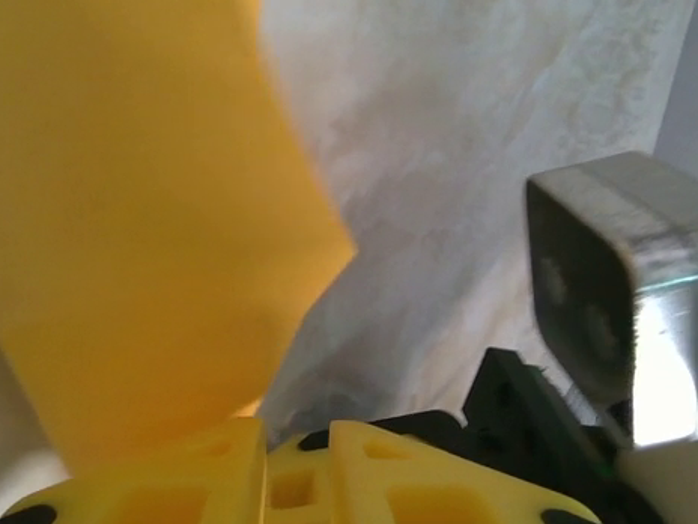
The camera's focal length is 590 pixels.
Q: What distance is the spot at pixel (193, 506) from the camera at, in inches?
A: Its depth is about 2.8 in.
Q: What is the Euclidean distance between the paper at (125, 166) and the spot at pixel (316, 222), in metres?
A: It comes to 0.053 m.
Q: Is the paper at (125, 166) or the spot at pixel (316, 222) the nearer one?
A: I'd say the paper at (125, 166).
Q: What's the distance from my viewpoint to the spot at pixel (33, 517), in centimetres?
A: Its depth is about 6.1 cm.
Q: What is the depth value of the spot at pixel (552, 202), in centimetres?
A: Looks like 10.8 cm.
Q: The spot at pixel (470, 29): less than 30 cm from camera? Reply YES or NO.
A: YES
